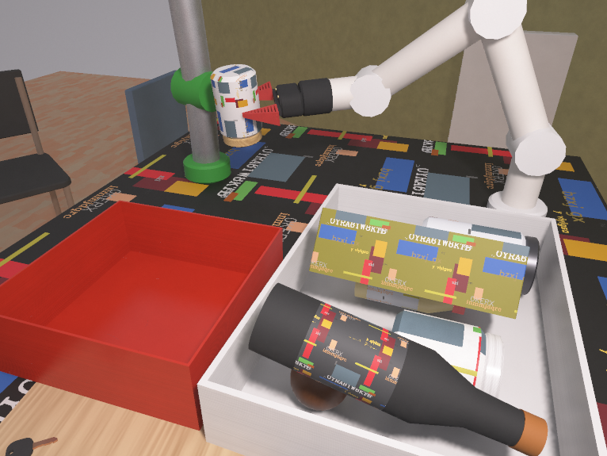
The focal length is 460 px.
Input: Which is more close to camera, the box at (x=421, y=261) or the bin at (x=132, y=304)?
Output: box
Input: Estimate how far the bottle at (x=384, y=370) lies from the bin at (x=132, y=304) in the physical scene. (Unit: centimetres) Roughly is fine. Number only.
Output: 35
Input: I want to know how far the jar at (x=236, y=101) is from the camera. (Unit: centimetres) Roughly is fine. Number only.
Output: 71
